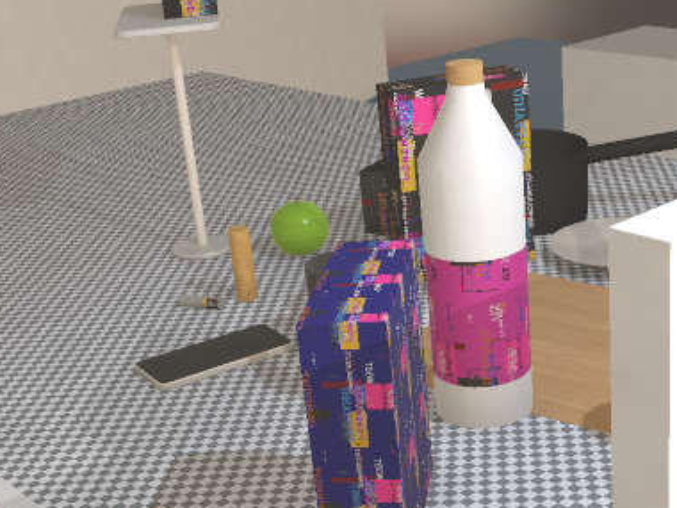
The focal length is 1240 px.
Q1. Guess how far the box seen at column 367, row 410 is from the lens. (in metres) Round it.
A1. 0.8 metres.

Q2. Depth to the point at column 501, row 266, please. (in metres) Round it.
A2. 1.0 metres.

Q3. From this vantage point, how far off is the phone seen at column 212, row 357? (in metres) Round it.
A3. 1.3 metres.

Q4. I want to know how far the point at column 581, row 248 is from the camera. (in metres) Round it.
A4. 1.5 metres.

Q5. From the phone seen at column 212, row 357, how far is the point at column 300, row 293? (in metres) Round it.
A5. 0.2 metres.

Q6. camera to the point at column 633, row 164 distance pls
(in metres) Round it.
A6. 1.8 metres.

